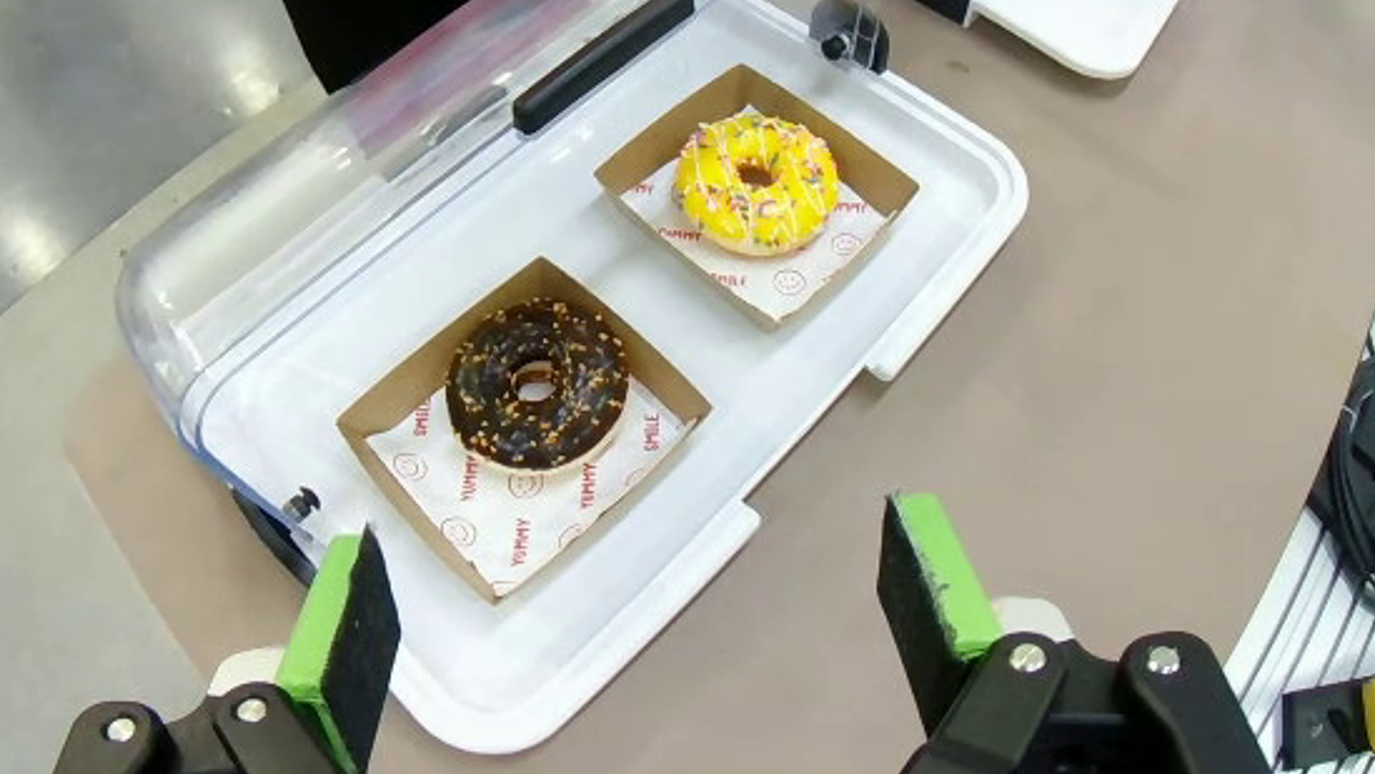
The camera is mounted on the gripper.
Operator: Find the true width of the yellow donut located at [757, 179]. No need to be exact.
Robot: 4 inches.
Operator: Ignore everything else; how wide is the dark sprinkled donut located at [542, 341]? No need to be exact.
Robot: 4 inches.
Operator: What's the depth of the yellow donut located at [757, 179] in this frame? No need to be exact.
Robot: 20 inches.
